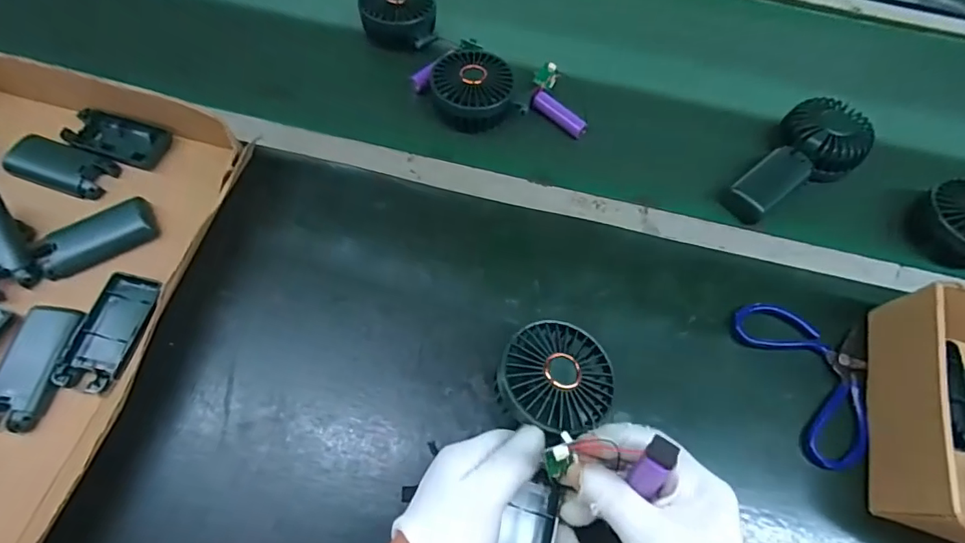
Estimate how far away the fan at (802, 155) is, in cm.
50.1
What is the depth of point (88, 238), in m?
0.414
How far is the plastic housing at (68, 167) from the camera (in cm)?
45.2
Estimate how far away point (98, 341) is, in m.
0.384
